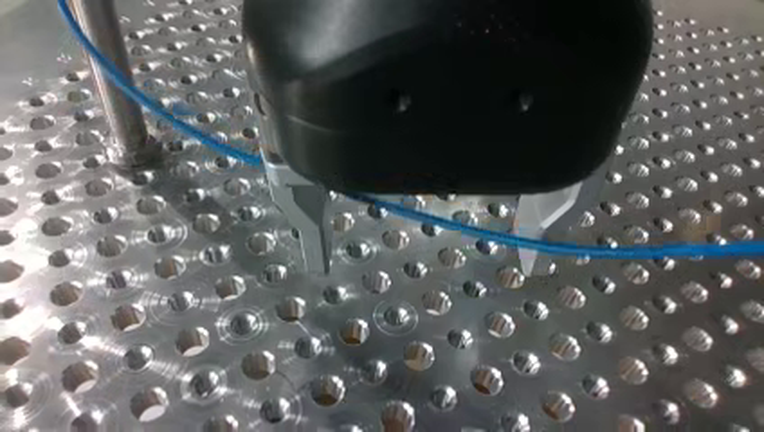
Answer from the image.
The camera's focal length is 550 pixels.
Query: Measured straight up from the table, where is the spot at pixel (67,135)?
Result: 0.0 inches
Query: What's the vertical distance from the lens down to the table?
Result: 5.5 inches
